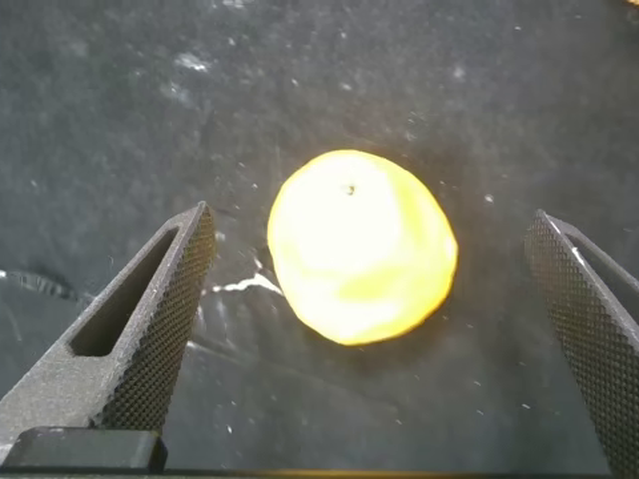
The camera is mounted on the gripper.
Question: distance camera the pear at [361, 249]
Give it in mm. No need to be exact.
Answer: 120

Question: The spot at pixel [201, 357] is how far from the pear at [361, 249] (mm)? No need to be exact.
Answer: 105

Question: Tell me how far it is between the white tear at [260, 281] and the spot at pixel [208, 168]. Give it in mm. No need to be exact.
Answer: 56

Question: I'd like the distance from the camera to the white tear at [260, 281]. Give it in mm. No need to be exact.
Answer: 192

